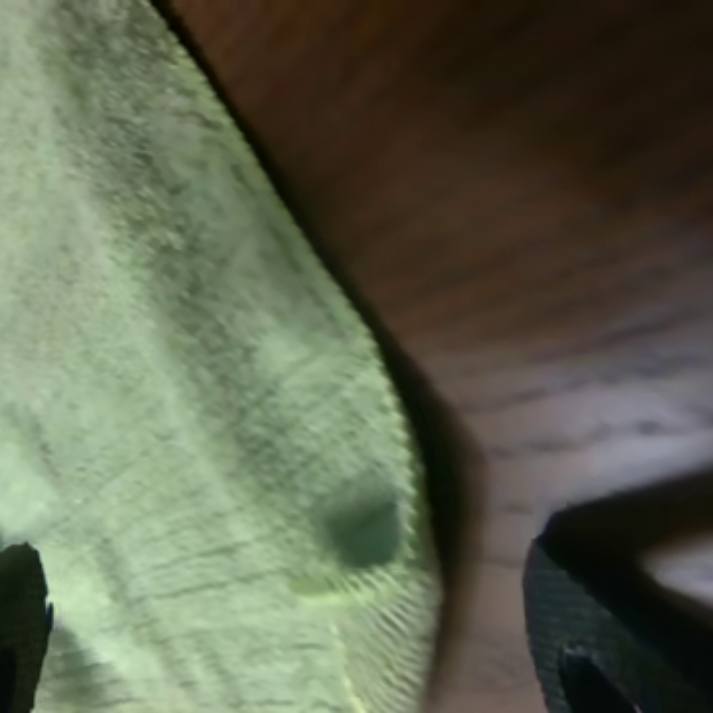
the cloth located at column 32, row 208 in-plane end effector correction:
Left by 6 centimeters, then up by 4 centimeters.
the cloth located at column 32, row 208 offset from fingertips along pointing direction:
9 centimeters.
